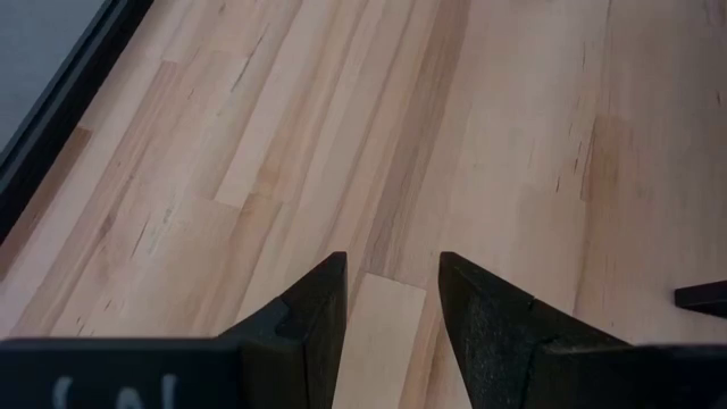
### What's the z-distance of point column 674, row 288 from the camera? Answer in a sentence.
It's 23.7 cm away.

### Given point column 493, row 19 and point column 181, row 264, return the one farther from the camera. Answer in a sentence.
That would be point column 493, row 19.

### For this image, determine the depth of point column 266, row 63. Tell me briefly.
30.5 cm, roughly.

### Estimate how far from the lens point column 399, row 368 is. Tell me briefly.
Maybe 22.7 cm.

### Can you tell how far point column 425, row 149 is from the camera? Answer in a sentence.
I'd say 27.5 cm.

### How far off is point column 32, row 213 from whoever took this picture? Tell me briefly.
Approximately 26.7 cm.

